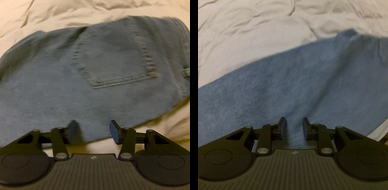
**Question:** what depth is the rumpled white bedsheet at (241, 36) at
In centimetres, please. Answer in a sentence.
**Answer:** That's 22.5 cm.

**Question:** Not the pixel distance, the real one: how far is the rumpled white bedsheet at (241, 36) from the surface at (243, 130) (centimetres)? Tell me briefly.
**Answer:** Somewhere around 23.8 cm.

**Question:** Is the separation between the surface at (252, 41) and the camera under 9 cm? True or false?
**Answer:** False

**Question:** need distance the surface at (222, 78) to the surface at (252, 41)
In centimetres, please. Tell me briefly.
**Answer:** Estimated: 12.2 cm.

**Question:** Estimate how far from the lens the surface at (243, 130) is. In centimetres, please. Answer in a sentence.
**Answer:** The surface at (243, 130) sits about 9.1 cm away.

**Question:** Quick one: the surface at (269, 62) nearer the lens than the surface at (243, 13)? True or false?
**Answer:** True

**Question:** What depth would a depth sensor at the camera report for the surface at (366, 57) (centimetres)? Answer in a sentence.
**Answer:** The surface at (366, 57) sits about 19.0 cm away.

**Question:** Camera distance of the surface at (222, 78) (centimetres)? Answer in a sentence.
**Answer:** The surface at (222, 78) sits about 15.0 cm away.

